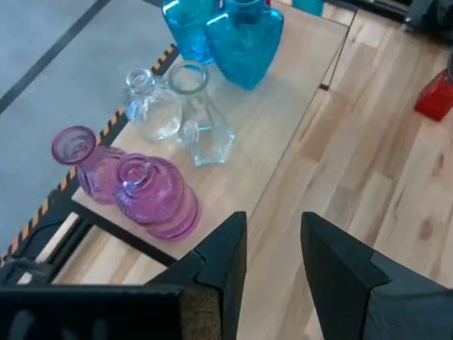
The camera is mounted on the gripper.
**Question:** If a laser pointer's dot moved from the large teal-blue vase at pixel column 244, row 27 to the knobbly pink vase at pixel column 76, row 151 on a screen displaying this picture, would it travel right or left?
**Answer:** left

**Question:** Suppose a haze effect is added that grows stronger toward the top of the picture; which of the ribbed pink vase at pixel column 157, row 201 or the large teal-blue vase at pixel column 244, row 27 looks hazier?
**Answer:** the large teal-blue vase

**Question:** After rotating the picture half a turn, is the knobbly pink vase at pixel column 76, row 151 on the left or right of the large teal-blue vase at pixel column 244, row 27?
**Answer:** right

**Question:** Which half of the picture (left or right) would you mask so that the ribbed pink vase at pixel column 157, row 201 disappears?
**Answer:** left

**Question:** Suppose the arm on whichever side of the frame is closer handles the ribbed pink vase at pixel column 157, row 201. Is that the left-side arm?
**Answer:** yes

